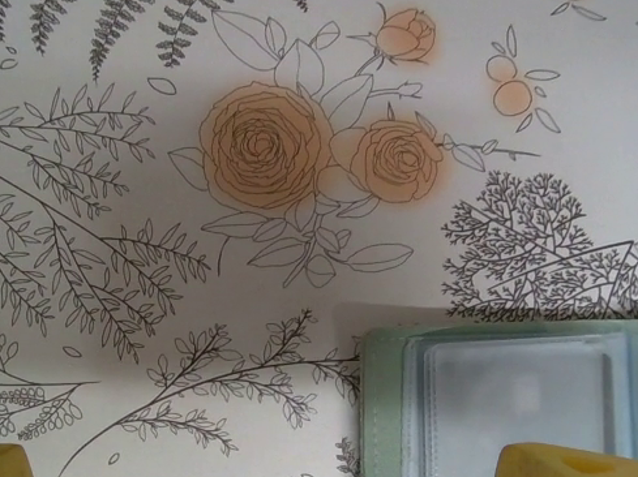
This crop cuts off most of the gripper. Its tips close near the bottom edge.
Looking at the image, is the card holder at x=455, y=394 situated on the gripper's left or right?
Right
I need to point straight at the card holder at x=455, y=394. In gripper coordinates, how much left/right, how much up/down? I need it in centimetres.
Right by 5.4 cm; down by 2.8 cm
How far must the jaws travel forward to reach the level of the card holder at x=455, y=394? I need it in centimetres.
About 5.5 cm
